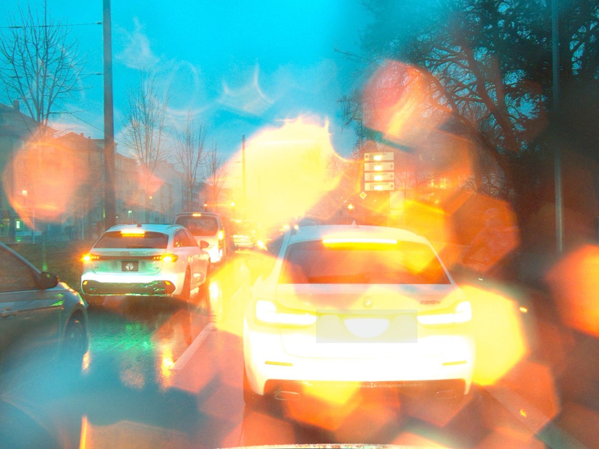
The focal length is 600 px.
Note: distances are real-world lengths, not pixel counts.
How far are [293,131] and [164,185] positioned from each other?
25.9 m

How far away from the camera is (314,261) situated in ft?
14.5

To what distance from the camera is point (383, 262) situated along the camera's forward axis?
14.0 feet

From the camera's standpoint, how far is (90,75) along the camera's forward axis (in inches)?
561

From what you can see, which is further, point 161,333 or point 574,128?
point 574,128

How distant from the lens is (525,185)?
15749mm

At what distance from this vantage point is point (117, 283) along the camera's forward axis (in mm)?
10366

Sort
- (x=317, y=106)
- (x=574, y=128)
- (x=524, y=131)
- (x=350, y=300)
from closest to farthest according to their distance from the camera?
(x=350, y=300), (x=574, y=128), (x=524, y=131), (x=317, y=106)

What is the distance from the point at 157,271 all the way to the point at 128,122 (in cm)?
1465

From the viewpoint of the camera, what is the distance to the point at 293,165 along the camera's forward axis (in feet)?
119

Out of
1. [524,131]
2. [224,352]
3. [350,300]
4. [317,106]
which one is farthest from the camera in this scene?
[317,106]

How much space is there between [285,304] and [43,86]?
11477 millimetres

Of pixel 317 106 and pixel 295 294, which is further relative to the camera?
pixel 317 106

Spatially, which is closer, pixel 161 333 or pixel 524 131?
pixel 161 333

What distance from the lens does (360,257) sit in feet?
14.1

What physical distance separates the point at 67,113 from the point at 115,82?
539 cm

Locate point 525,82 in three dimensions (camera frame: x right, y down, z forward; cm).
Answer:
(535, -320, 1421)

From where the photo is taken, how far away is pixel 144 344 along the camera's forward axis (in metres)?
10.4

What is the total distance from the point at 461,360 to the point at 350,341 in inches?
30.6

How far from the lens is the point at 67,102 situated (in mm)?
13969

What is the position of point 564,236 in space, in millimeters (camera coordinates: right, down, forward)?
(6254, 275, 14156)

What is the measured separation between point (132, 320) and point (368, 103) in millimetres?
21895

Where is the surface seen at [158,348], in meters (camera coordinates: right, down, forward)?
(-2.42, 2.03, 10.42)
